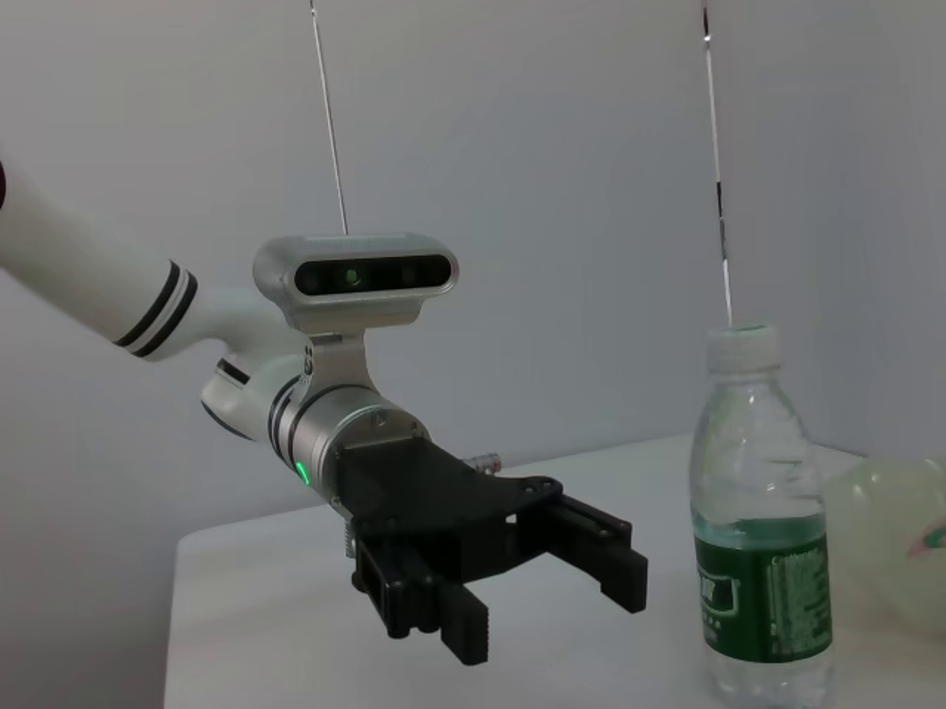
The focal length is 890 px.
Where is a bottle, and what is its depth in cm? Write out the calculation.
Position in the image: (757, 505)
Endpoints: (694, 523), (824, 514)
Apparent size = √((824 − 694)² + (523 − 514)²) = 130 px
Real size ≈ 5.7 cm
Depth = focal length × real size / apparent size = 890 × 5.7 / 130 = 39.0 cm
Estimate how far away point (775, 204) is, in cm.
86.3
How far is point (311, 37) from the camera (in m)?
0.84
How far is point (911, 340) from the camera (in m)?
0.73
